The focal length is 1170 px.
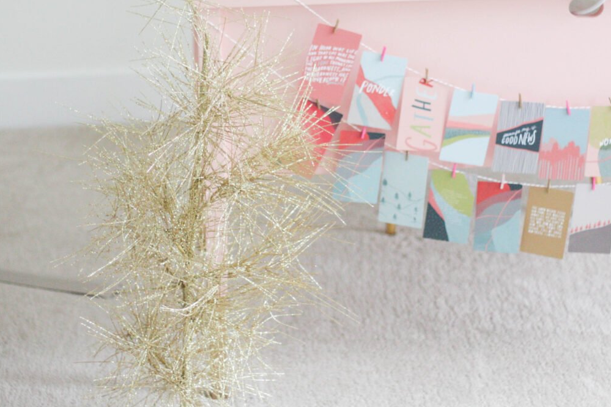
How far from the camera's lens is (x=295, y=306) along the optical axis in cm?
227

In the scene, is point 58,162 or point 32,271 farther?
point 58,162

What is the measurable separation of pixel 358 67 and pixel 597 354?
685 millimetres

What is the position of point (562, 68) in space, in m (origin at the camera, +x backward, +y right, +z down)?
(-1.93, 0.42, -0.22)

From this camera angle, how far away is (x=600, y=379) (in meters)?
2.03

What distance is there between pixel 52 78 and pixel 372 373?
152cm

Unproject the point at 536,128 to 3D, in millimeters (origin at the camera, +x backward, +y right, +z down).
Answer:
(-1936, 381, -124)

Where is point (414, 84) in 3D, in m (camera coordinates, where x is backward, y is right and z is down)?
(-1.90, 0.18, -0.19)

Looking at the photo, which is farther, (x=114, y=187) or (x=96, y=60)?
(x=96, y=60)

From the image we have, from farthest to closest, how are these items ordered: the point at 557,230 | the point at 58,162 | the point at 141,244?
the point at 58,162 > the point at 557,230 > the point at 141,244

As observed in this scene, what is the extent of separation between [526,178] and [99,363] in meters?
1.13

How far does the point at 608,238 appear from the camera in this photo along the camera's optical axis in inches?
80.2

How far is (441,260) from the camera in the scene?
2.44m

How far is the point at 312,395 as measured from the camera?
1.99 meters

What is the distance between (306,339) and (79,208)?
783mm

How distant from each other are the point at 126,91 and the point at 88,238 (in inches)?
30.3

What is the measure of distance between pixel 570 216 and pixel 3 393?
101 cm

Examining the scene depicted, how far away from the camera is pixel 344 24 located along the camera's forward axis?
6.17ft

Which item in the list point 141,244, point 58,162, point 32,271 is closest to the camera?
point 141,244

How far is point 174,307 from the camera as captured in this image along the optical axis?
1.73 metres

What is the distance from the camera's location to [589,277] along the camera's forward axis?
2380 mm

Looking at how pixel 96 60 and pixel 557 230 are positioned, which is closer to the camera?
pixel 557 230

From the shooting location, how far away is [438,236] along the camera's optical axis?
2.02m
